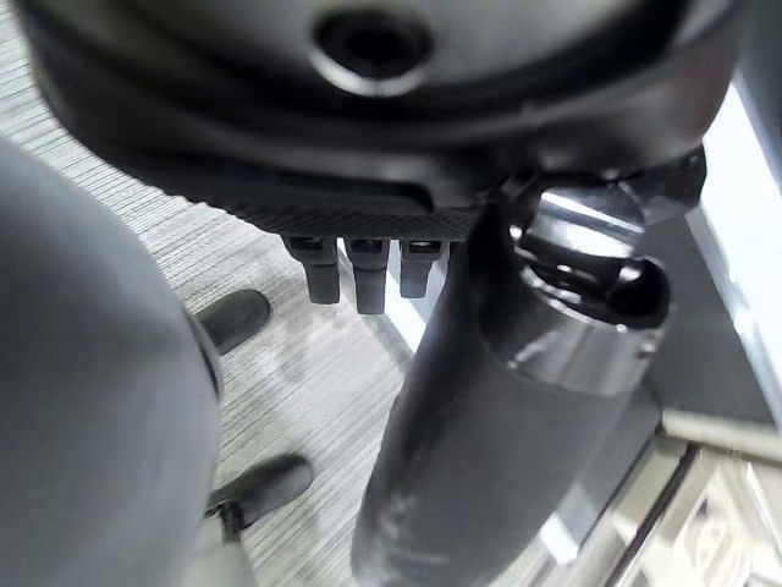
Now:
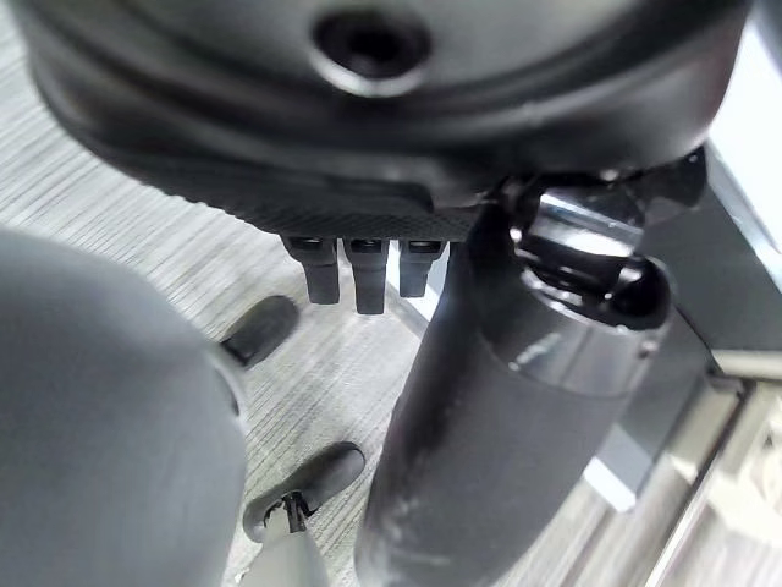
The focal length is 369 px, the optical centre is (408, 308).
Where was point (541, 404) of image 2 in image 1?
on the gripper
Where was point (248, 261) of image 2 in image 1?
[227, 250]
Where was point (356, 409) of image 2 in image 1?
[312, 420]
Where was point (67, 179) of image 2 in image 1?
[49, 133]
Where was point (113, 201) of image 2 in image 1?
[93, 164]
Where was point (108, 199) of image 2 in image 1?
[88, 162]
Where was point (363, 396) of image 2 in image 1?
[322, 408]
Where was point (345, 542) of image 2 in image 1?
[277, 562]
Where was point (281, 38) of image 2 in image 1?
on the gripper
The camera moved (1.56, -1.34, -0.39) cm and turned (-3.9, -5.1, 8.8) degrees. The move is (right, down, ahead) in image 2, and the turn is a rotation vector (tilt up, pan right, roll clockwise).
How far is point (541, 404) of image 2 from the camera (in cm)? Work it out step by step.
In image 1: it moves with the camera, so can't triangulate
Depth by eye ≈ 6.3 cm
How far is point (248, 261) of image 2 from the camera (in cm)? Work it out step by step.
In image 1: (227, 250)
Lens distortion: small
Without the rotation = (227, 250) rotated by (3.9, 5.1, -8.8) degrees = (256, 252)
Disparity in y = 252 − 261 = -9 px, too small to triangulate
Depth by eye ≈ 60.2 cm
